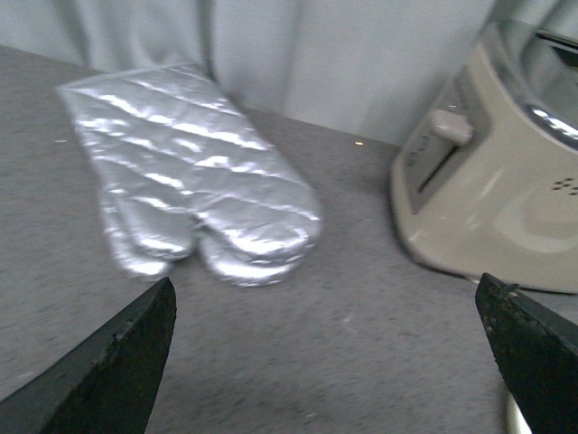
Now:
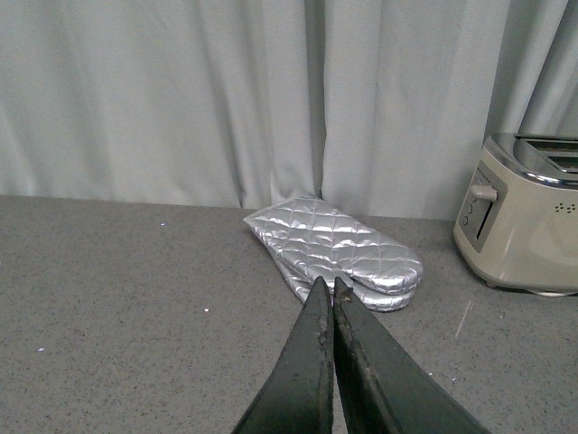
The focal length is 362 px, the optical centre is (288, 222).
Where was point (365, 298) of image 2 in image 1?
[218, 263]
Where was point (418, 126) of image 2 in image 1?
out of view
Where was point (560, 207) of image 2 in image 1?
[564, 184]
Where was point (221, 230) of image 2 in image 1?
[33, 98]
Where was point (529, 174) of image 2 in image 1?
[536, 112]
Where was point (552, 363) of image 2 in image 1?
[457, 397]
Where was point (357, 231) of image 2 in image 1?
[244, 142]
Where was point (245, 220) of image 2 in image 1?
[59, 90]
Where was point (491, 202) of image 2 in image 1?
[456, 145]
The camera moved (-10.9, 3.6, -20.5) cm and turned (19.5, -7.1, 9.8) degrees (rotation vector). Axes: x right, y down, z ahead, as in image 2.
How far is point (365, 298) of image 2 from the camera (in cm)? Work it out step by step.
In image 1: (218, 263)
Lens distortion: small
Without the rotation = (218, 263) rotated by (-19.5, 7.1, -9.8) degrees = (279, 405)
Disparity in y = 405 - 298 = 107 px
Pixels from centre = 405 - 222 = 183 px
Depth = (focal length * move down - pixels from centre * move ahead) / disparity = (362 * 3.6 - 183 * (-20.5)) / 107 = (1303.2 - (-3751.5)) / 107 = 5054.7 / 107 = 47.2 cm
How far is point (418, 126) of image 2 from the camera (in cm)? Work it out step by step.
In image 1: out of view, so can't triangulate
Depth ~ 57.9 cm
